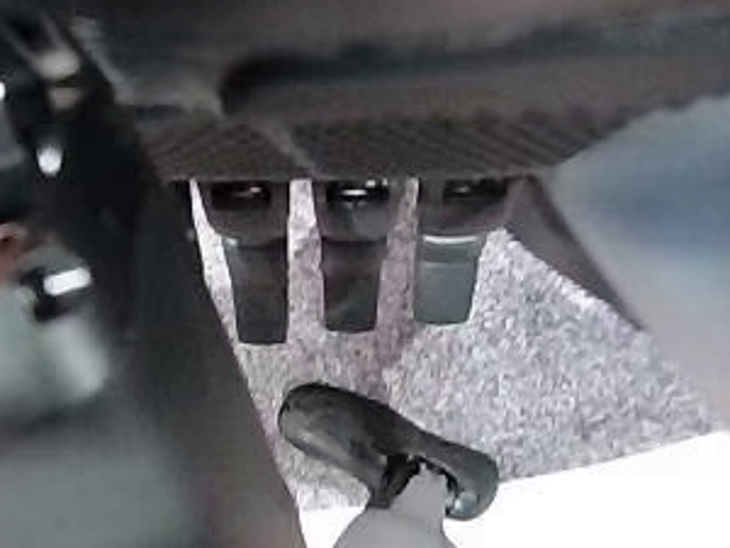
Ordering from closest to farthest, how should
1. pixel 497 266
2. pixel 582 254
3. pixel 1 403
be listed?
pixel 1 403
pixel 582 254
pixel 497 266

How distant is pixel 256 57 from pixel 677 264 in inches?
3.33

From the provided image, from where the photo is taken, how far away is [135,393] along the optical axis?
0.07 meters

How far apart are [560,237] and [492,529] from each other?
595 millimetres

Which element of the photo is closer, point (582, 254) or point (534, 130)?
point (534, 130)

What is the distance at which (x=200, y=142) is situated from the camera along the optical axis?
78mm

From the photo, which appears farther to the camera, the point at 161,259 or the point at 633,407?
the point at 633,407

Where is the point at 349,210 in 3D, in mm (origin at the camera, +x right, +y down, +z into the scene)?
(-3, -11, 140)

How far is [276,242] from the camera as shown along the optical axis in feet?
0.53

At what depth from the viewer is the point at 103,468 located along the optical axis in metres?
0.07

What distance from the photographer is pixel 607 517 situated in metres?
0.67

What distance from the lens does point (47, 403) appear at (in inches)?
2.39

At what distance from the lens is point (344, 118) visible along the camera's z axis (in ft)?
0.24

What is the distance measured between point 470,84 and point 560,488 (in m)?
0.65

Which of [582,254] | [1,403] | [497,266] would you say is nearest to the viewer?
[1,403]

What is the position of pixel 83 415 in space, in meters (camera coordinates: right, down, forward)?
(-0.025, 0.013, 0.063)

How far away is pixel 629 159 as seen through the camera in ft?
0.38

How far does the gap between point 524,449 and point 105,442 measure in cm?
62.4

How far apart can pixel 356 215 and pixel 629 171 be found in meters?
0.05

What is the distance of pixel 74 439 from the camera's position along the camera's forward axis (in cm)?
6.3

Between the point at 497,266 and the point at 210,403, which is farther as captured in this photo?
the point at 497,266

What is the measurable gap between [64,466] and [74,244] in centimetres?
2.0

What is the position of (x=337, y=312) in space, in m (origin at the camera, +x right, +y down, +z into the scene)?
(-0.007, 0.010, 0.183)
